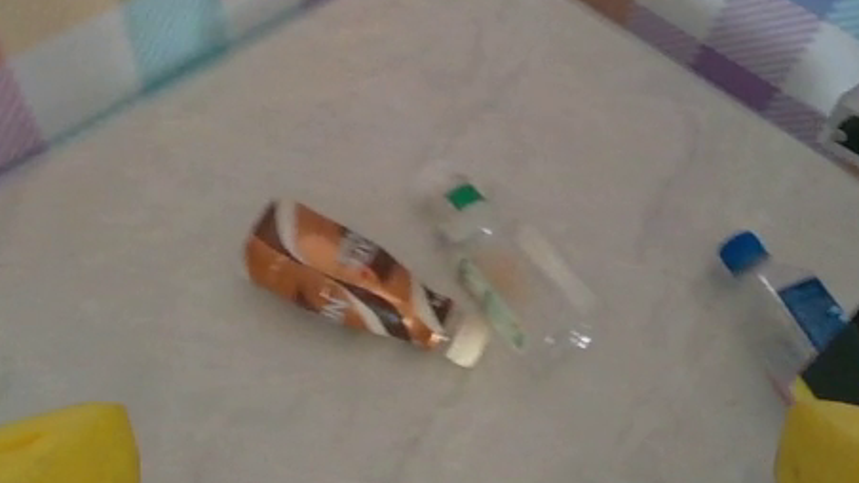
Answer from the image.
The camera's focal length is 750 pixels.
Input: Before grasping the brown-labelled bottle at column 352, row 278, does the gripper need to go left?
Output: Yes.
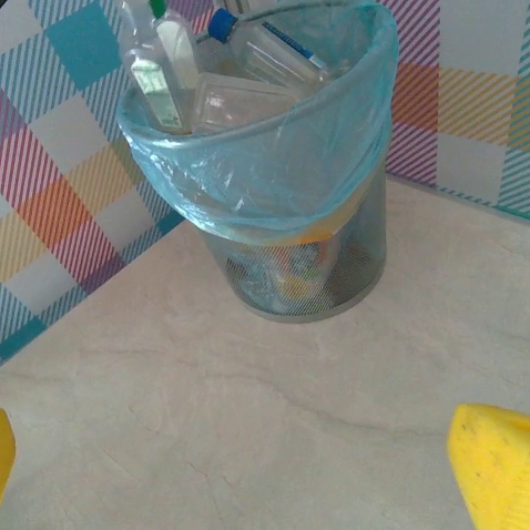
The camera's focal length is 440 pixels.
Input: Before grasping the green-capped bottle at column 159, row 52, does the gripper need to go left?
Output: Yes.
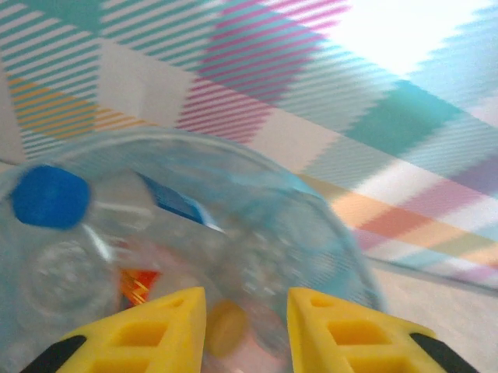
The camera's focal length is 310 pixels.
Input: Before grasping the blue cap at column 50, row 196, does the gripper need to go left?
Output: Yes.
